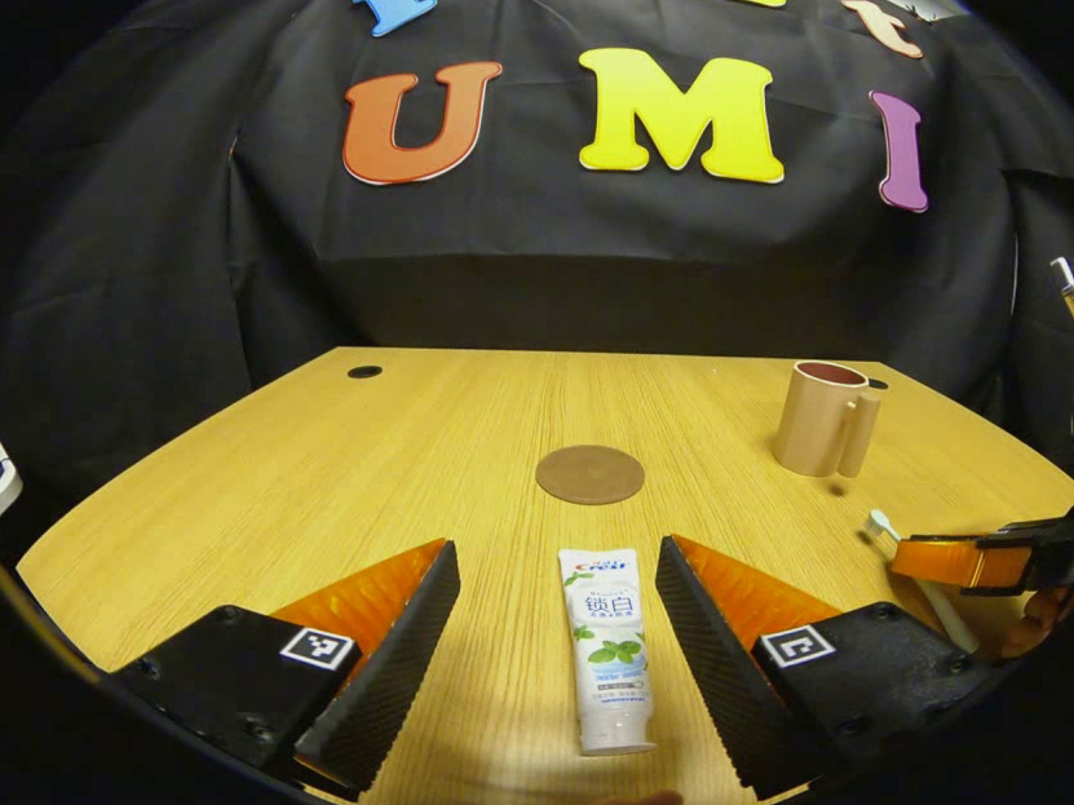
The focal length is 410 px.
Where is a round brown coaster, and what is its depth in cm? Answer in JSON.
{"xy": [587, 472], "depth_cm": 33.3}
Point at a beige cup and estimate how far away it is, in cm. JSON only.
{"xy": [829, 420], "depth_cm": 29.3}
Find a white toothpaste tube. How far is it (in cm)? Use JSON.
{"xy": [599, 573], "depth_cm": 21.3}
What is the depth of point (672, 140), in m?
0.546
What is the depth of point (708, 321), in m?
0.651
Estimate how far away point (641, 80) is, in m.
0.507
